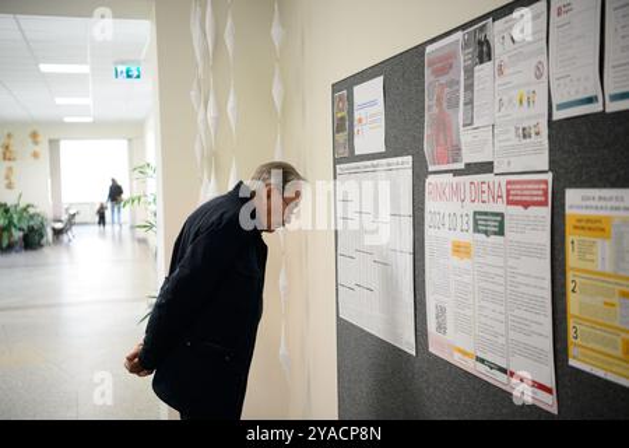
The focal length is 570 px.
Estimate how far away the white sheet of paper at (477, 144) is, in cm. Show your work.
Opposite edges: (477, 127), (477, 163)
Physical size ≈ 8.4 cm
Size in pixels = 163 - 127 = 36 px
Depth = focal length · physical size / size in pixels = 570 · 8.4 / 36 = 133.0 cm
